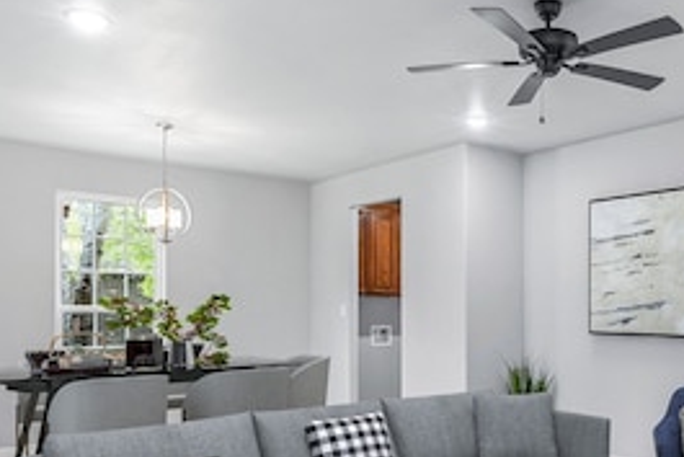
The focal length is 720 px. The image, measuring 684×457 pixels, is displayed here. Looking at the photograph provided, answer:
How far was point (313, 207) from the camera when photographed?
821 cm

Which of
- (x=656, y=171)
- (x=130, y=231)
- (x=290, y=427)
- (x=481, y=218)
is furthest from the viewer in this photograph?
(x=130, y=231)

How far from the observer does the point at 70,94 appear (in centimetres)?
535

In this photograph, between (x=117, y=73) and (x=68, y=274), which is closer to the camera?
(x=117, y=73)

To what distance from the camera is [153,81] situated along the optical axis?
4.94 meters

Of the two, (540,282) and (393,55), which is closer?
(393,55)

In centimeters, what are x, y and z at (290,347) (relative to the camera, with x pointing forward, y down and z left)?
(800, 129, 48)

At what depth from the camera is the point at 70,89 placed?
5229 millimetres

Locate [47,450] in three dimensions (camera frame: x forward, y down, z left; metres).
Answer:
(3.02, 0.86, 1.07)

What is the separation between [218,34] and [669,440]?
3.17m

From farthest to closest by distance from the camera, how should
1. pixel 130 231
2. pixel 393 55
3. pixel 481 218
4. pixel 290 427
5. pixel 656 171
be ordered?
1. pixel 130 231
2. pixel 481 218
3. pixel 656 171
4. pixel 393 55
5. pixel 290 427

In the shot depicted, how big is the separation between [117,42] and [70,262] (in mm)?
3294

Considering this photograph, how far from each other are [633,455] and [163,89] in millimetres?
4179

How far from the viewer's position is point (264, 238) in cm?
798

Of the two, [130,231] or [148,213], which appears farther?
[130,231]

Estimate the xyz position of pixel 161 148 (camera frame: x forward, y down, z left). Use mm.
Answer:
(6891, -648, 1446)

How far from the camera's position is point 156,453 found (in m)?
3.13

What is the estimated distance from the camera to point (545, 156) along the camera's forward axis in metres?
6.16

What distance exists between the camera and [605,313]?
535 centimetres

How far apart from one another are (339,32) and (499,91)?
1233mm

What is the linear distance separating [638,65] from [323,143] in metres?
2.99

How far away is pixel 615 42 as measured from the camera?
2.78 meters

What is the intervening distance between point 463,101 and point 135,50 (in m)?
1.94
